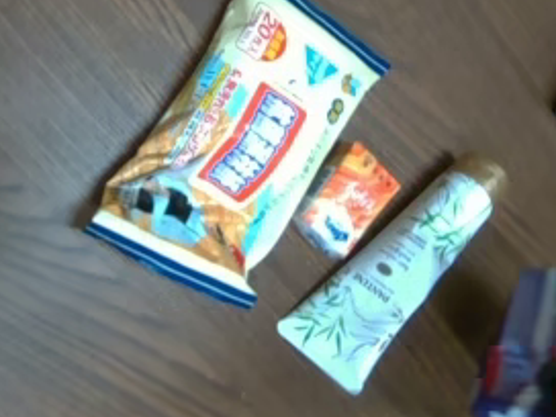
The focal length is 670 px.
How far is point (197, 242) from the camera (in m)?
0.45
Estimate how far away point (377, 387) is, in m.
0.54
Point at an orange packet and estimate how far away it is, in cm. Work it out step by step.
Position in the image: (354, 191)
Opposite edges: (312, 241), (376, 159)
Size in the image = √((376 - 312)² + (241 - 159)²) = 104 px
Physical size ≈ 7.9 cm
Distance from the camera = focal length · physical size / size in the image = 670 · 7.9 / 104 = 50.9 cm
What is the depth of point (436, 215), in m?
0.51
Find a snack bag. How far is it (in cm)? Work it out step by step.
Position in the image: (205, 191)
Opposite edges: (163, 273), (315, 6)
Size in the image = √((315 - 163)² + (273 - 6)²) = 307 px
Physical size ≈ 21.6 cm
Distance from the camera = focal length · physical size / size in the image = 670 · 21.6 / 307 = 47.1 cm
